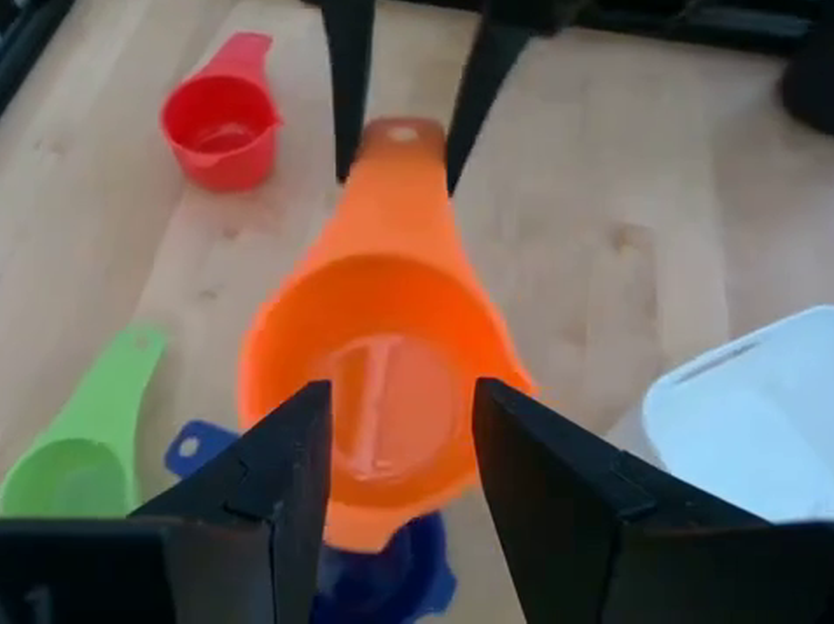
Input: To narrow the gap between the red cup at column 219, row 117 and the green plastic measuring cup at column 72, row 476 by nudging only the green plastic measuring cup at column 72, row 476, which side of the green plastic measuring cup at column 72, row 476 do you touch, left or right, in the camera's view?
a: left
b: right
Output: a: left
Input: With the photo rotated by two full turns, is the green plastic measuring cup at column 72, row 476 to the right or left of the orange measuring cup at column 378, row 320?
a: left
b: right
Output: a: left
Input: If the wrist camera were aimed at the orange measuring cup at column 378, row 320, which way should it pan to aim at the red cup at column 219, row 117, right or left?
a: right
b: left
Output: b: left
